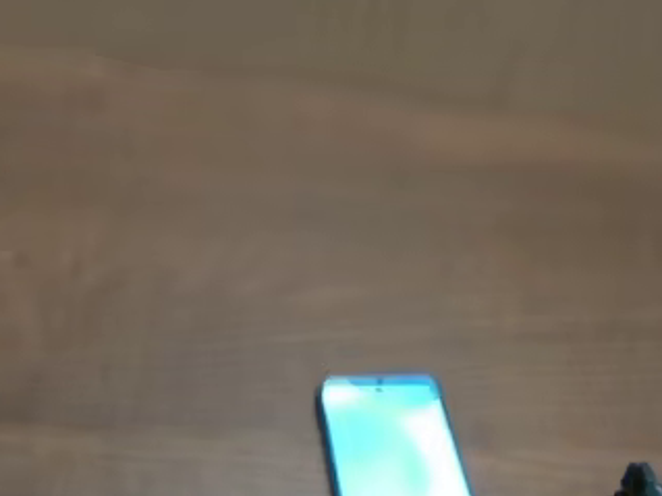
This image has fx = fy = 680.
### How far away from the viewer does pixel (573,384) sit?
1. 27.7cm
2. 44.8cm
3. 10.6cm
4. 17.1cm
2. 44.8cm

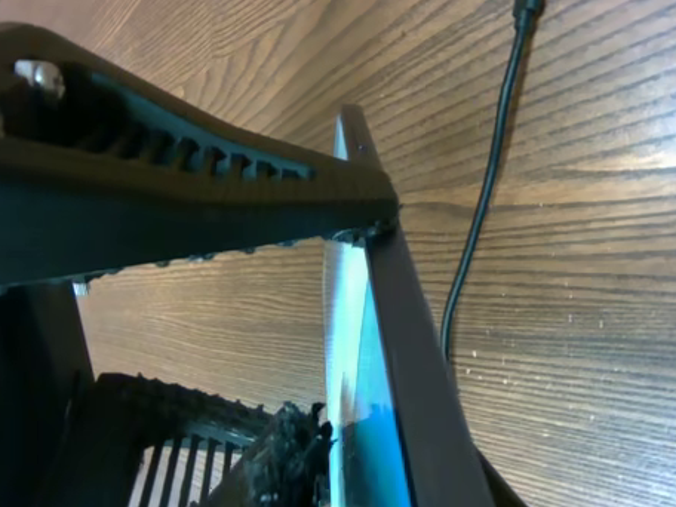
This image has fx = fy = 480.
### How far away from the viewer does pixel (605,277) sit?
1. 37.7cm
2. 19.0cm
2. 19.0cm

